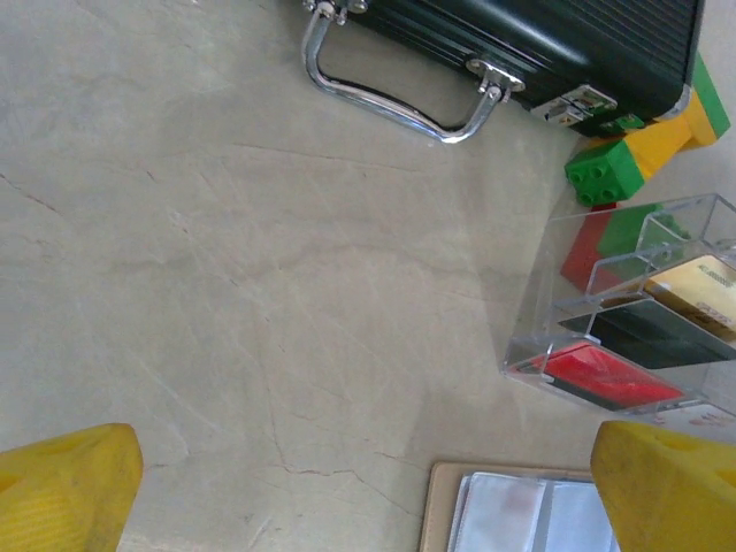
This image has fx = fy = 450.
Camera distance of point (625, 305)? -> 0.222 meters or so.
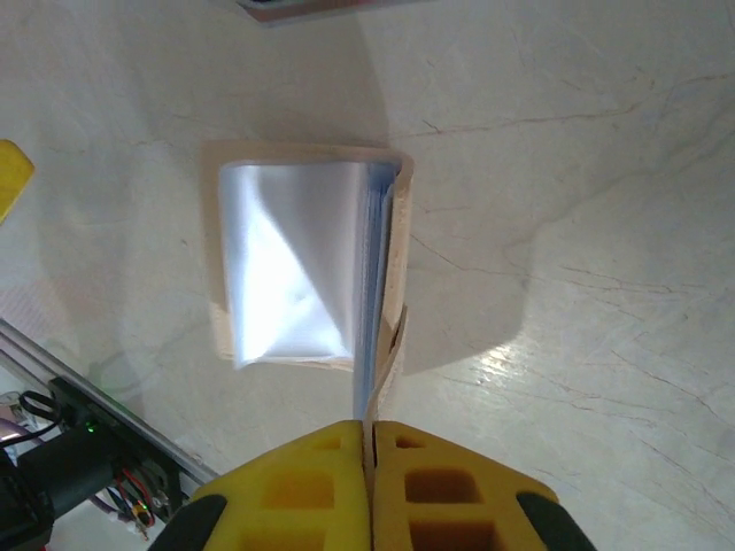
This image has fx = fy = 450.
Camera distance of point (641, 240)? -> 0.135 meters or so.
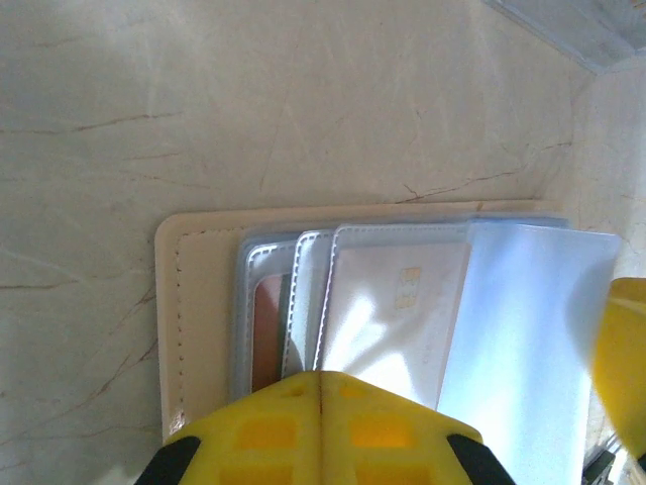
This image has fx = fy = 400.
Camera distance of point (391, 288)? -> 0.111 meters or so.
